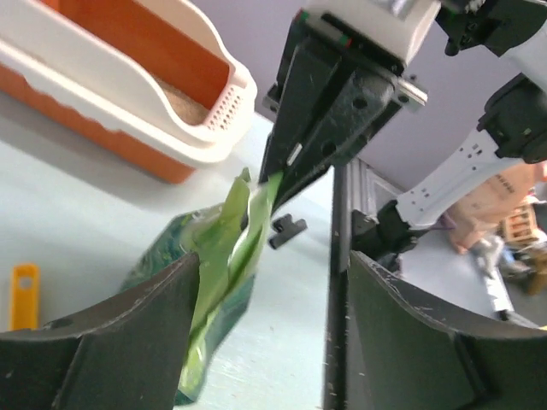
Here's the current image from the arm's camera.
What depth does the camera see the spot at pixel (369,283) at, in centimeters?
10.7 cm, roughly.
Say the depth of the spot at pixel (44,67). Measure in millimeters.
I'd estimate 385 mm.
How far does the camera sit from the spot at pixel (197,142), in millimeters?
The camera is 442 mm from the spot at pixel (197,142).
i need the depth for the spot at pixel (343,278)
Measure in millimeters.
I'd estimate 632 mm.
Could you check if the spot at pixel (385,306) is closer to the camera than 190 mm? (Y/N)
Y.
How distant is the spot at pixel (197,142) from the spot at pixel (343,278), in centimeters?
approx 37.3 cm
